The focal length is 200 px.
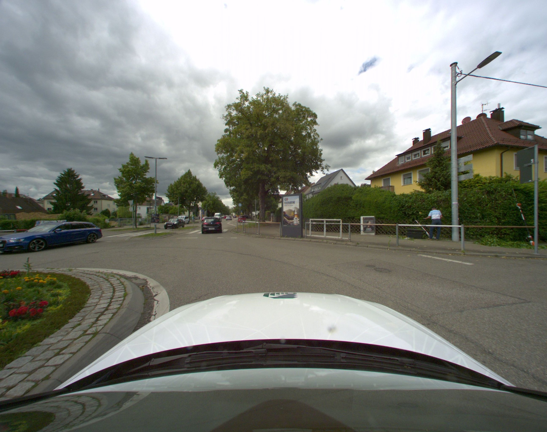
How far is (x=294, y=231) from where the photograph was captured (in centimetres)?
1214

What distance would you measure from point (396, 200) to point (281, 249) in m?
7.55

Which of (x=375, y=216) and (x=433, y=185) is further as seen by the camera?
(x=433, y=185)

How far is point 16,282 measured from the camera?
3.96 m

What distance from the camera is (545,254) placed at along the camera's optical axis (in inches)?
268

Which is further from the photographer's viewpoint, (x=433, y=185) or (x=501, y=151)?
(x=501, y=151)

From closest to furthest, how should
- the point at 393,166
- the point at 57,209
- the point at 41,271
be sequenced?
the point at 41,271 < the point at 393,166 < the point at 57,209

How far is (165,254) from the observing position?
8442 millimetres

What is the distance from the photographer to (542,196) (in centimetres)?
933

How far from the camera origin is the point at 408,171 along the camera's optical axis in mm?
24814

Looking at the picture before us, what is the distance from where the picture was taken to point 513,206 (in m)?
9.28

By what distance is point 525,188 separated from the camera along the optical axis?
918 centimetres

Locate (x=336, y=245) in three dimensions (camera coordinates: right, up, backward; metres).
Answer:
(2.70, -1.37, -9.39)

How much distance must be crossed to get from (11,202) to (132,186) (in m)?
62.8

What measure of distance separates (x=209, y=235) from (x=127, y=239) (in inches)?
214

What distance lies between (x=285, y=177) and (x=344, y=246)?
1310 cm

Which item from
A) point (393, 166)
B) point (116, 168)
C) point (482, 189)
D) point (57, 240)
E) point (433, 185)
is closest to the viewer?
point (482, 189)

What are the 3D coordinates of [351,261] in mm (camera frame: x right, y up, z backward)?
(2289, -1434, -6332)

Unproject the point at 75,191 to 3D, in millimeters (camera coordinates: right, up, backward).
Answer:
(-73168, 8443, -74358)

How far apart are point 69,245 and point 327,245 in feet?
49.4

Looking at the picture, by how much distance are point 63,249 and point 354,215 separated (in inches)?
651

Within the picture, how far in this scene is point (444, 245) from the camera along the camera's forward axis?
841 cm

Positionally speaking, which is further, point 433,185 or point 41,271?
point 433,185
